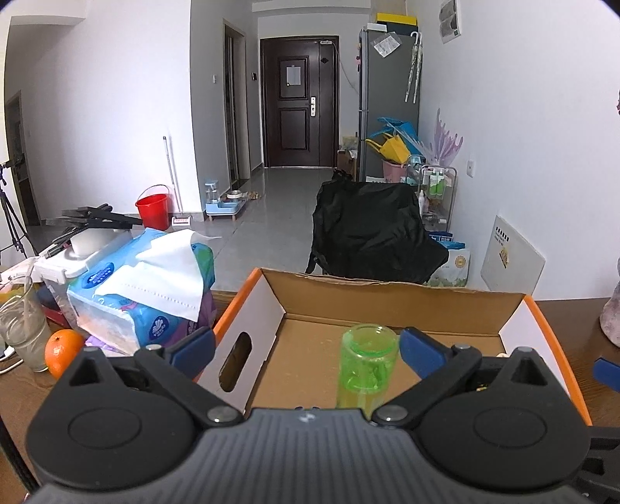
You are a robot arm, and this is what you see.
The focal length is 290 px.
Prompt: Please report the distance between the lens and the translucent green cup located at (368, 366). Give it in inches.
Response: Roughly 5.5 inches.

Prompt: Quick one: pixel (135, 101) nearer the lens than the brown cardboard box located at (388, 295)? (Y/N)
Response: N.

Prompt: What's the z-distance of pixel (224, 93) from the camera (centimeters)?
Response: Roughly 271.5 centimeters.

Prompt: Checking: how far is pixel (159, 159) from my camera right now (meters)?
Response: Roughly 2.234 meters.

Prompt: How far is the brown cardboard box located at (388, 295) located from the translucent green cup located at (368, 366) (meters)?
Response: Roughly 0.177 meters.

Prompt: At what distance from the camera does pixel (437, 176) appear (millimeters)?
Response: Roughly 1495 millimeters.

